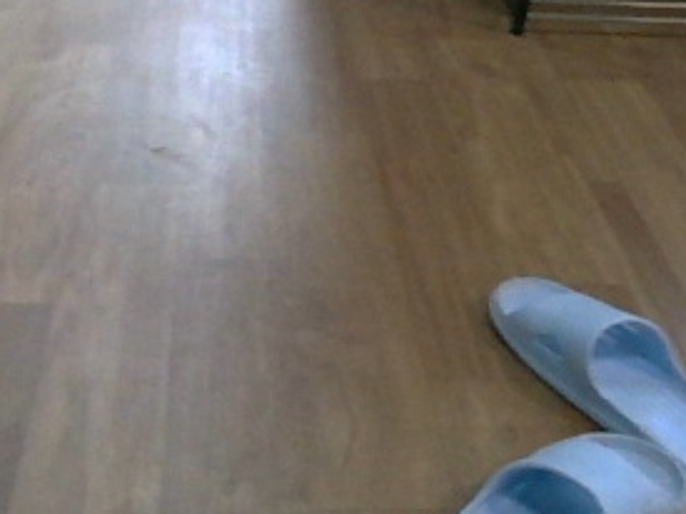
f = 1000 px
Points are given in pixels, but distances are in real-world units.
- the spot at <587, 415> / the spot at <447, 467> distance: 125 millimeters
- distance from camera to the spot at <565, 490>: 682 millimeters
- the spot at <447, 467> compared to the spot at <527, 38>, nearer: the spot at <447, 467>
